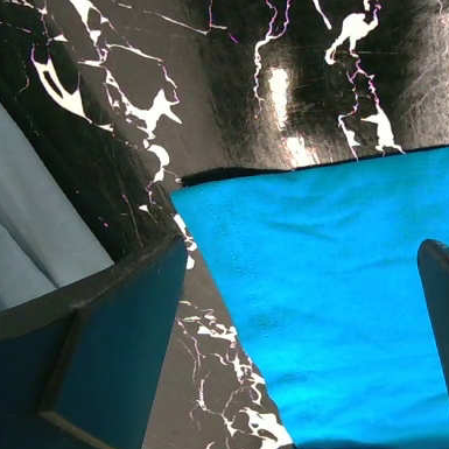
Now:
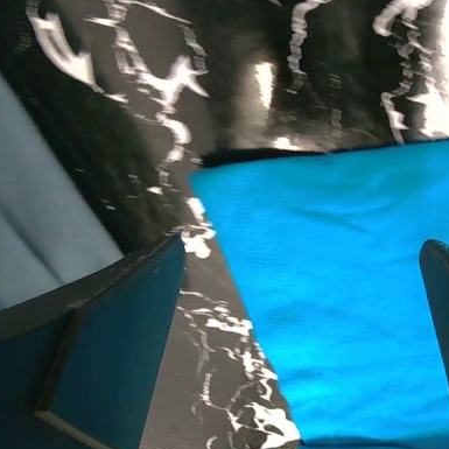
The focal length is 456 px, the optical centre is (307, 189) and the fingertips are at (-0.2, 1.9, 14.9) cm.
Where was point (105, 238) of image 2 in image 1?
[100, 252]
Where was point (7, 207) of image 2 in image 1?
[13, 225]
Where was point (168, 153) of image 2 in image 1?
[154, 174]
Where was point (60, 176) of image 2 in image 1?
[59, 198]
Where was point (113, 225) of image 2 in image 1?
[107, 240]
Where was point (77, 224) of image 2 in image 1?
[75, 240]
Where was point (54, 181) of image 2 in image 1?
[54, 202]
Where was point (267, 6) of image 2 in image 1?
[228, 44]
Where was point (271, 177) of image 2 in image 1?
[244, 193]
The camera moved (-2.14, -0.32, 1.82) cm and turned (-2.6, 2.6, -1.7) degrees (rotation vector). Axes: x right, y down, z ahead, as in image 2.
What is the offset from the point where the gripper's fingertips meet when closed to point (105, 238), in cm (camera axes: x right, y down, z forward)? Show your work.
Same point in image 1: (100, 252)
Lens distortion: small
Corrected for the turn = (100, 252) rotated by (2.6, -2.6, 1.7) degrees = (74, 226)
Parallax in x = 74 - 105 = -31 px
Pixels from centre = 74 - 307 = -233 px
Depth = (focal length * move right - pixels from centre * move ahead) / parallax = (456 * (-2.14) - (-233) * 1.82) / (-31) = (-975.84 - (-424.06)) / (-31) = -551.78 / (-31) = 17.8 cm
Right of the camera = (x - centre x) * depth / focal length = (105 - 307) * 17.8 / 456 = -7.9 cm
Down from the camera = (y - centre y) * depth / focal length = (238 - 189) * 17.8 / 456 = 1.9 cm
Offset = (right, down, depth) - fingertips = (-7.9, 1.9, 17.8) - (-0.2, 1.9, 14.9) = (-7.7, 0.0, 2.9) cm
Is that point where the fingertips would close? no
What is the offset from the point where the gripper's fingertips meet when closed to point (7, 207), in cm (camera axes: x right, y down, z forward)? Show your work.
Same point in image 1: (13, 225)
Lens distortion: small
Corrected for the turn = (13, 225) rotated by (2.6, -2.6, 1.7) degrees = (-17, 196)
Parallax in x = -17 - 7 = -24 px
Pixels from centre = -17 - 307 = -324 px
Depth = (focal length * move right - pixels from centre * move ahead) / parallax = (456 * (-2.14) - (-324) * 1.82) / (-24) = (-975.84 - (-589.68)) / (-24) = -386.16 / (-24) = 16.1 cm
Right of the camera = (x - centre x) * depth / focal length = (7 - 307) * 16.1 / 456 = -10.6 cm
Down from the camera = (y - centre y) * depth / focal length = (207 - 189) * 16.1 / 456 = 0.6 cm
Offset = (right, down, depth) - fingertips = (-10.6, 0.6, 16.1) - (-0.2, 1.9, 14.9) = (-10.4, -1.3, 1.2) cm
Is that point where the fingertips would close? no
